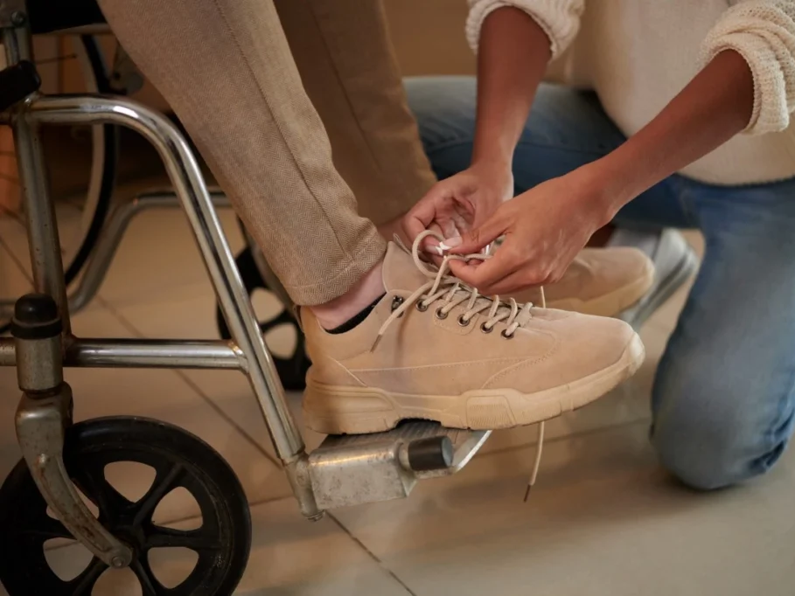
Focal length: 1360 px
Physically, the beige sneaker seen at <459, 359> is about 0.274 m in length.
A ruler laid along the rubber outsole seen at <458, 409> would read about 0.280 m.
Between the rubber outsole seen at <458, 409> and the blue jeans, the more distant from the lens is the blue jeans.
